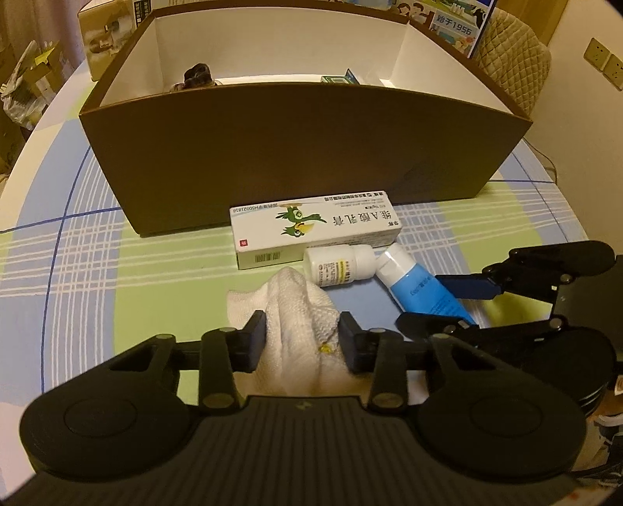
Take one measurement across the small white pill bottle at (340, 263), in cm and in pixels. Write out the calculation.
Actual span: about 2.7 cm
Opposite edges: (339, 244), (342, 284)
Span in the image = sqrt((342 - 339)^2 + (284 - 244)^2) = 40 px
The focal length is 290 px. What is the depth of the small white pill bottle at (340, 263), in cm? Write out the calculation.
Distance from the camera = focal length * actual span / span in the image = 290 * 2.7 / 40 = 19.6 cm
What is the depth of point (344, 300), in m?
0.205
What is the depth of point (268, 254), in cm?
19.9
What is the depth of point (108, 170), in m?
0.143
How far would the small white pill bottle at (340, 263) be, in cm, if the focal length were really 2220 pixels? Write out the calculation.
Distance from the camera = focal length * actual span / span in the image = 2220 * 2.7 / 40 = 149.8 cm
